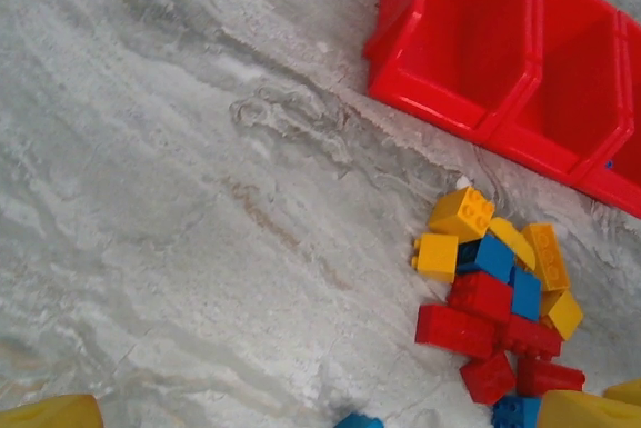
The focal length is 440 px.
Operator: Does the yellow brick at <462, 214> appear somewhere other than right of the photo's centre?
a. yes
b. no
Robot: b
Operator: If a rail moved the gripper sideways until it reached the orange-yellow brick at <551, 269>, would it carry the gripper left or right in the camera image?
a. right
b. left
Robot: a
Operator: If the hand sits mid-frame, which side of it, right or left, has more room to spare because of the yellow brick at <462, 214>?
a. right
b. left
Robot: b
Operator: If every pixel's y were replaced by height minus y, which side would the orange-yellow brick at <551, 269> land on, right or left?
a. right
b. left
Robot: a
